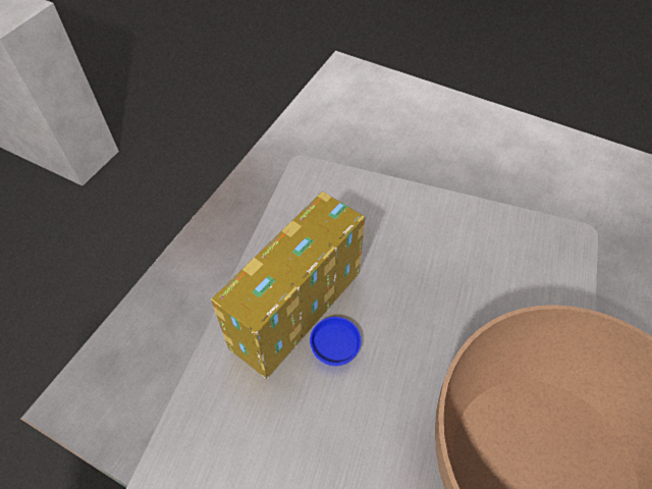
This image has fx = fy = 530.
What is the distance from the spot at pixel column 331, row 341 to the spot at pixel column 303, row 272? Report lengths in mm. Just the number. 120
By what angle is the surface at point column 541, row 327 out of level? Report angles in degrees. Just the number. 81
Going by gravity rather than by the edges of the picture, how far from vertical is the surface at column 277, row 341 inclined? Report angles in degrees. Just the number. 0
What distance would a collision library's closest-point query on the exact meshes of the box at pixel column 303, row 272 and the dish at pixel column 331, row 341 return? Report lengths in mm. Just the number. 5
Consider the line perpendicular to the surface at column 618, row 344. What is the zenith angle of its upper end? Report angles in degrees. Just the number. 83
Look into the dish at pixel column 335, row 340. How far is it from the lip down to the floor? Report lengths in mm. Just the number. 10
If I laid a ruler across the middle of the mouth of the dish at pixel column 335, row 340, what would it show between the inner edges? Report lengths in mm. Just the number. 54
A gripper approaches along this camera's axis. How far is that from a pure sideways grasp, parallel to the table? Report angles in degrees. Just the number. 55
